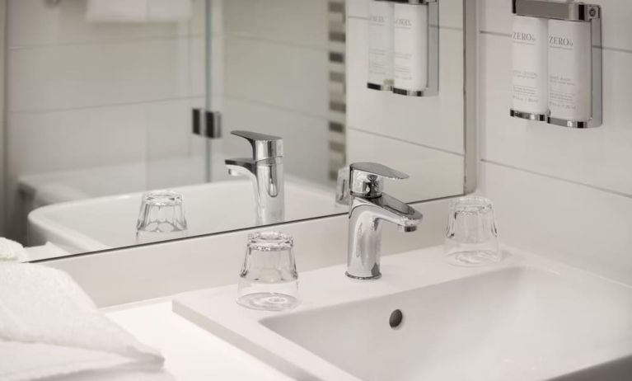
Q: What's the physical length of the toiletry dispenser bottle located at (530, 67)? (Unit: cm) Just the number.
A: 14
Q: Can you tell how far the chrome faucet located at (372, 217) is from the camera? (Unit: cm) Just the number.
A: 196
Q: Not the length, the width: how wide is the faucet lever handle located at (371, 178)? (Unit: cm) Just the number.
A: 5
Q: Let's figure out how wide the toiletry dispenser bottle located at (530, 67) is. (Unit: cm) Just the number.
A: 5
Q: Does the clear glass tumbler located at (269, 273) fit in 4.7 centimeters of space side to side? Write 1 for yes and 0 for no.
A: 0
Q: Whats the length of the chrome faucet located at (372, 217)
(Unit: cm) Just the number.
A: 15
